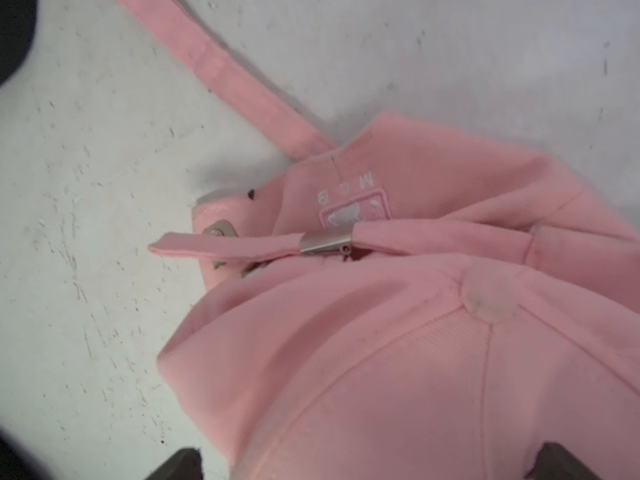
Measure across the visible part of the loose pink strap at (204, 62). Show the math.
Physical size ≈ 1.8 cm
Opposite edges: (194, 74), (222, 44)
Size in pixels = √((222 - 194)² + (74 - 44)²) = 41 px
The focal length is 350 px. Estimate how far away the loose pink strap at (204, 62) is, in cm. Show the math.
Distance from the camera = focal length × physical size / size in pixels = 350 × 1.8 / 41 = 15.4 cm
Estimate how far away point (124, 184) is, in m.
0.182
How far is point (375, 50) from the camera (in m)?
0.139
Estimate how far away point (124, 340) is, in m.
0.211
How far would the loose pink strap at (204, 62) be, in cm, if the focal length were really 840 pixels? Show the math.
Distance from the camera = focal length × physical size / size in pixels = 840 × 1.8 / 41 = 36.9 cm
